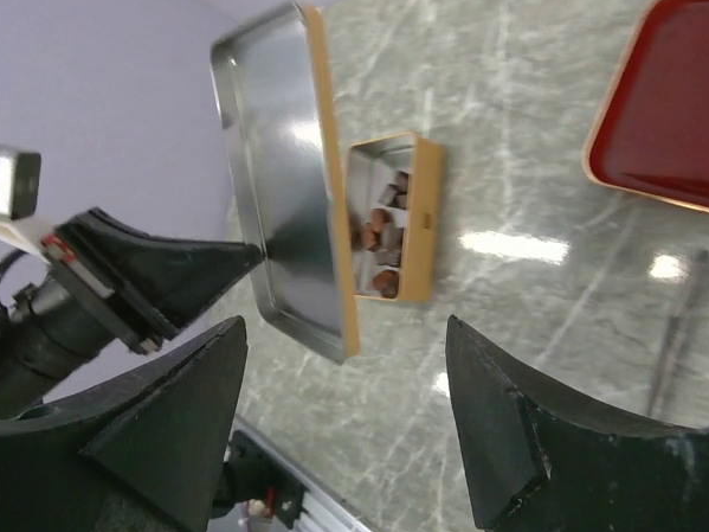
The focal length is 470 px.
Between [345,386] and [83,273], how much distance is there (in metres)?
0.405

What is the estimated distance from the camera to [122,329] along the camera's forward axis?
29.1cm

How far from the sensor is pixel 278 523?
0.697 m

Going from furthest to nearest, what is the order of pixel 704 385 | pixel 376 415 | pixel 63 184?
pixel 63 184 → pixel 376 415 → pixel 704 385

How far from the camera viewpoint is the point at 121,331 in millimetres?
291

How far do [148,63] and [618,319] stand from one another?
81.3 cm

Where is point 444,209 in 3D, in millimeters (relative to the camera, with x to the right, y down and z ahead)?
(103, -65, 535)

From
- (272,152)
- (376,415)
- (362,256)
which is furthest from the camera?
(362,256)

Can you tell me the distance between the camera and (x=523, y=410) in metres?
0.077

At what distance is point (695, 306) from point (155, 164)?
2.663ft

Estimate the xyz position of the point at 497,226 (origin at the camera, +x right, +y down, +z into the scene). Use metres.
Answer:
(0.149, -0.040, 0.482)

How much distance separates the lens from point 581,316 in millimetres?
412

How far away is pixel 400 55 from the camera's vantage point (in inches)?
24.10

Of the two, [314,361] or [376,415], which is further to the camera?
[314,361]

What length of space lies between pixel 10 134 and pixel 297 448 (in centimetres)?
63.3

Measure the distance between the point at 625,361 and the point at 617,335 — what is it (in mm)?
22

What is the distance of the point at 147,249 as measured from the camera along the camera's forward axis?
30.7 centimetres

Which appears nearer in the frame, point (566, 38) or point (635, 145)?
point (635, 145)

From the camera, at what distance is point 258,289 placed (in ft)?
1.139

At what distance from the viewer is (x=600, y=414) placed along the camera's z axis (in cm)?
7.3

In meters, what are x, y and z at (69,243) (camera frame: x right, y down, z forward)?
(-0.174, -0.014, 0.283)

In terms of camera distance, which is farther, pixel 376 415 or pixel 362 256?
pixel 362 256

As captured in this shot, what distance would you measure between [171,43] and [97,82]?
0.148m
